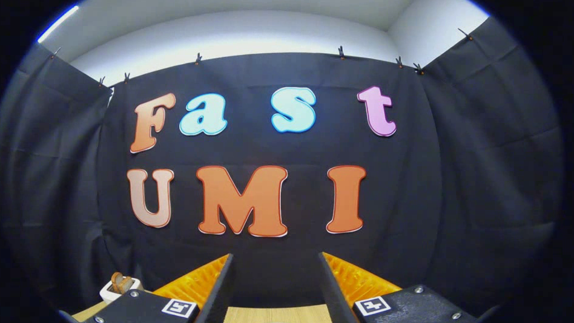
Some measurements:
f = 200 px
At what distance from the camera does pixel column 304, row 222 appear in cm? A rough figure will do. 73 cm
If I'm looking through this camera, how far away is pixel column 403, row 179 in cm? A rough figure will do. 76 cm
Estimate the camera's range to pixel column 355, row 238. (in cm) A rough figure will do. 72 cm
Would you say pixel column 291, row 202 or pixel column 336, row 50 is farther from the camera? pixel column 336, row 50
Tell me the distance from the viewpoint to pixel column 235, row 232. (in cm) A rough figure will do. 71 cm
